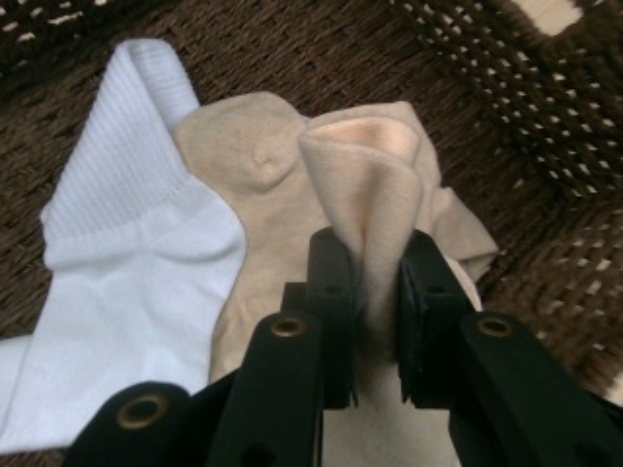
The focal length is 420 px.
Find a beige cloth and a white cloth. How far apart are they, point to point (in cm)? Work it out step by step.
Beige cloth: at (339, 170), depth: about 8.8 cm
White cloth: at (143, 228), depth: about 19.5 cm
Offset across the image: about 8.8 cm
Depth offset = 19.5 - 8.8 = 10.7 cm
Straight-line distance = sqrt(offset across the image^2 + depth offset^2) = sqrt(8.8^2 + 10.7^2) = 13.9 cm
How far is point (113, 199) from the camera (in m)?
0.189
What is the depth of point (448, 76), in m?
0.257
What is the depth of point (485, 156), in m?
0.255
